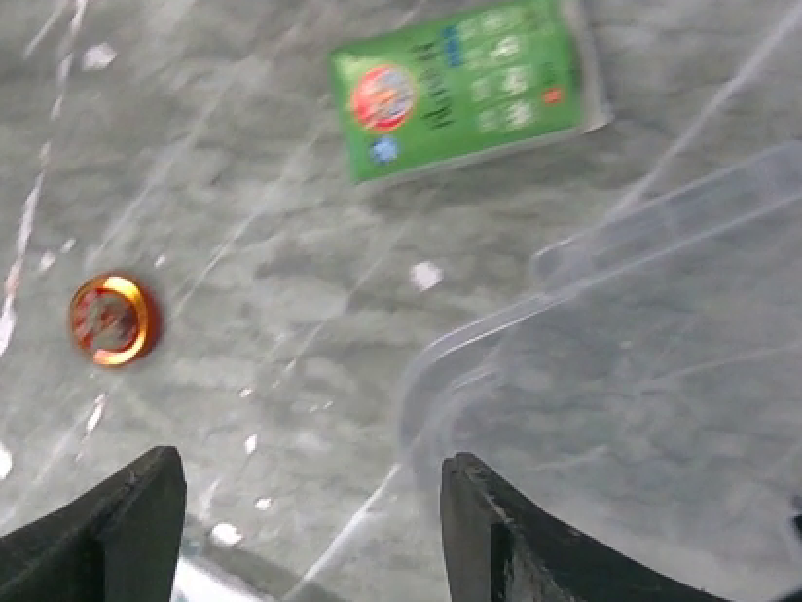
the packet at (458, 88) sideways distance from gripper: Right: 3.0 cm.
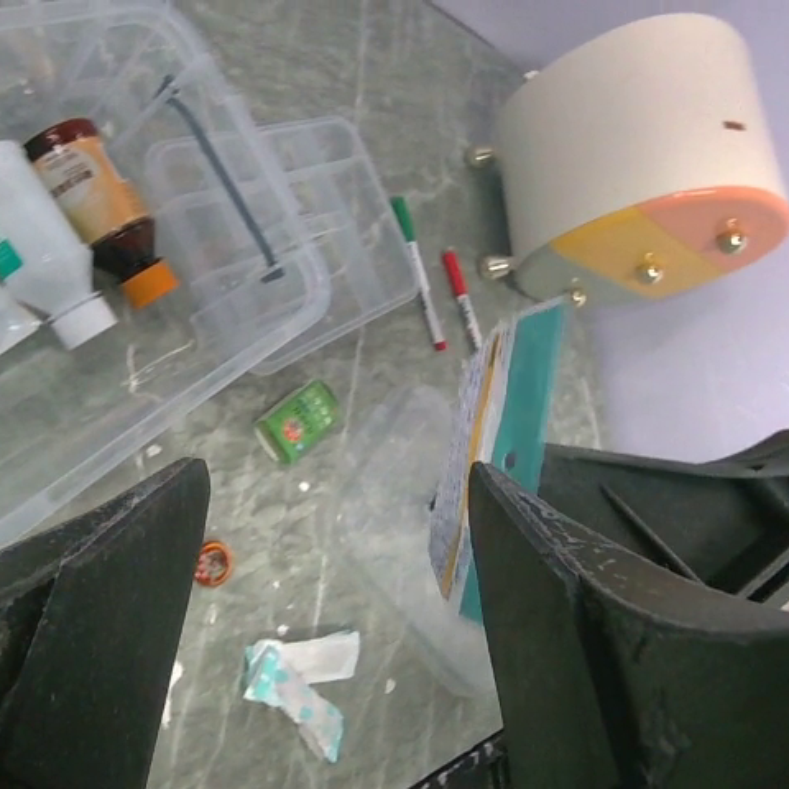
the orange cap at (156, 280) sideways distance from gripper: Left: 11.7 cm.
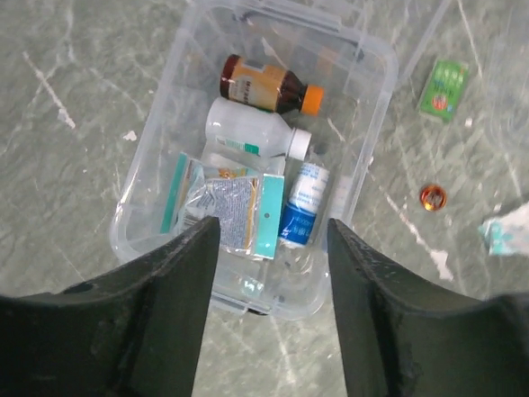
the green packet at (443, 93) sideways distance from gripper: Right: 15.3 cm.
